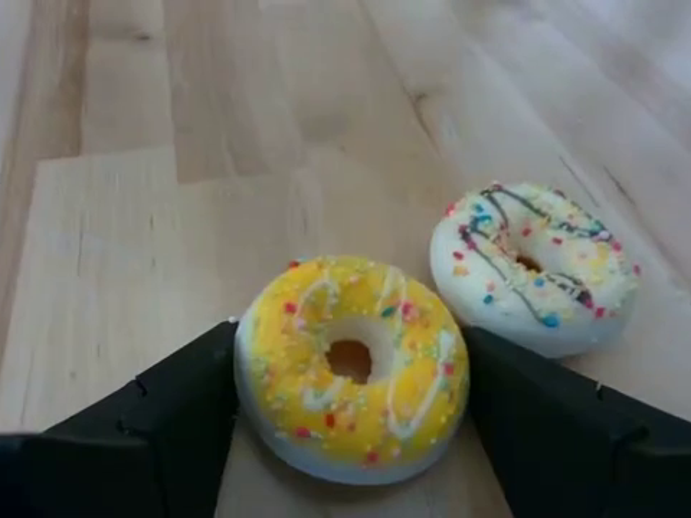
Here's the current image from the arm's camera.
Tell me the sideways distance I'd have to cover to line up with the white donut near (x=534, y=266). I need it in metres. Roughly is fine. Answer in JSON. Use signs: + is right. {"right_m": 0.04}
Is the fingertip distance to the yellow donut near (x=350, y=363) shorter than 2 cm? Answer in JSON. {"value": true}
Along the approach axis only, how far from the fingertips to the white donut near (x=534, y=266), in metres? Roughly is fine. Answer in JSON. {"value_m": 0.01}
